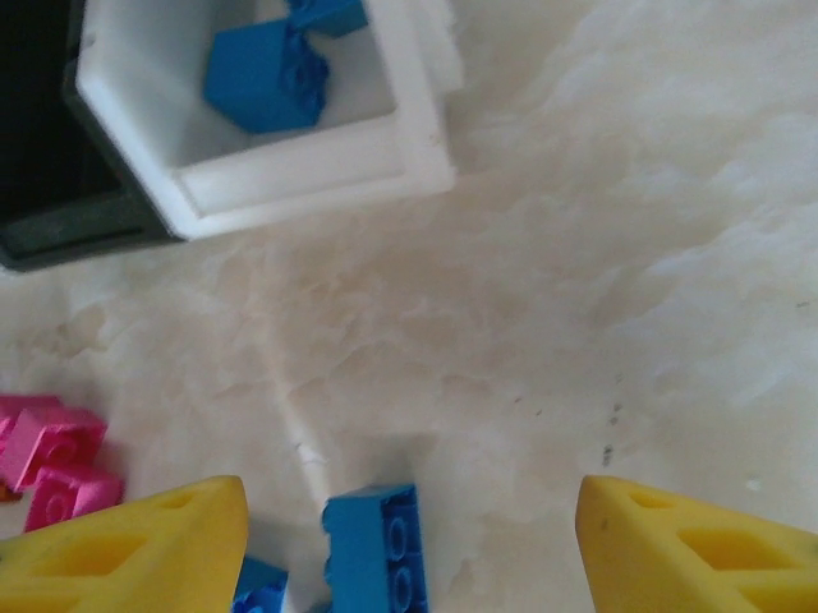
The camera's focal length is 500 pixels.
Input: Which word, left or right, makes 'the pink brick near (69, 492) is not to the ___ of the gripper' false from the camera's view?
Output: left
Input: Pulling a string tight with the pink brick near (69, 492) as the anchor and the blue brick near (334, 18) as the far end, which way does it stretch in the image, right or left?
Output: right
